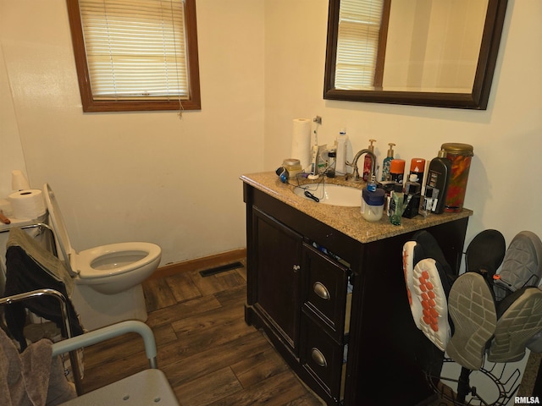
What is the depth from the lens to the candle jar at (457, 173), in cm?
130.8
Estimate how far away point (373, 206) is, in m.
1.262
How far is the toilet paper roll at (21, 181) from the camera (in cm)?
189.6
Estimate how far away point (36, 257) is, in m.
1.416
